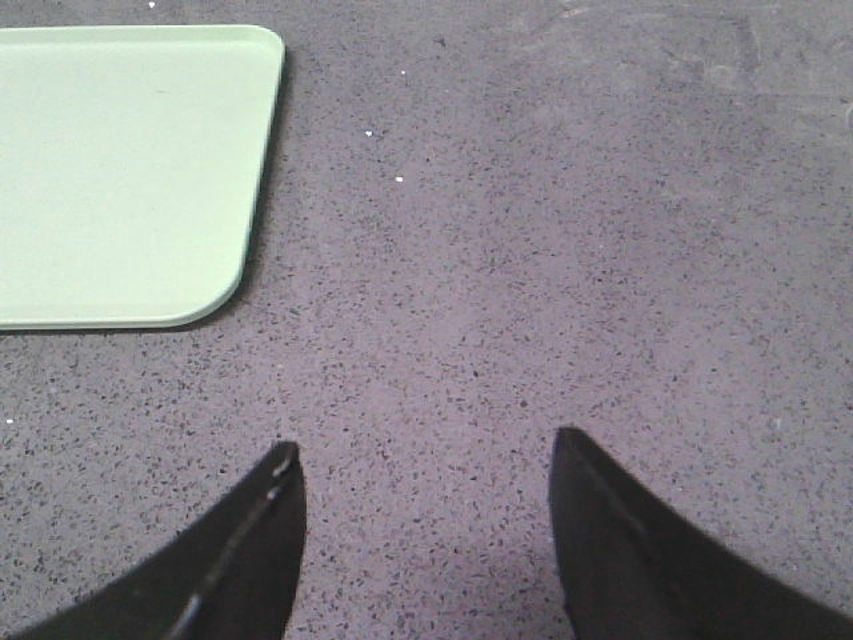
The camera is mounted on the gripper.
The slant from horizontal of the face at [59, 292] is 1 degree.
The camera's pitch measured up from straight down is 36 degrees.
